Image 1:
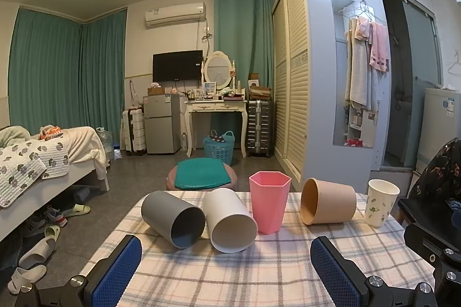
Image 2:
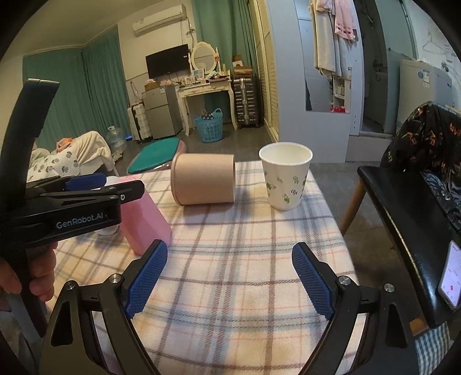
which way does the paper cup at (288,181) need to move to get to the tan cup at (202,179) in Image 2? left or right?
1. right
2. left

2.

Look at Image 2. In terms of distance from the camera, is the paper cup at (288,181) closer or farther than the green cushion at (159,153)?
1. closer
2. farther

1.

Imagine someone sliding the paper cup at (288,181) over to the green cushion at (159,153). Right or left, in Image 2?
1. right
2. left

2.

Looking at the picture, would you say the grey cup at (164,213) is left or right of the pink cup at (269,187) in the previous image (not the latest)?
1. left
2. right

1.

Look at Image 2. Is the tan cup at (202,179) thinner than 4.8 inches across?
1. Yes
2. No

1.

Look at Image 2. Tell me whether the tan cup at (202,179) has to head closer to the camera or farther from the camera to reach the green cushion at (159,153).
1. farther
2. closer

1.

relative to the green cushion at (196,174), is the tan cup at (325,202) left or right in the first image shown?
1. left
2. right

2.

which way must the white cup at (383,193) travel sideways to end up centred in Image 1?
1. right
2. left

2.

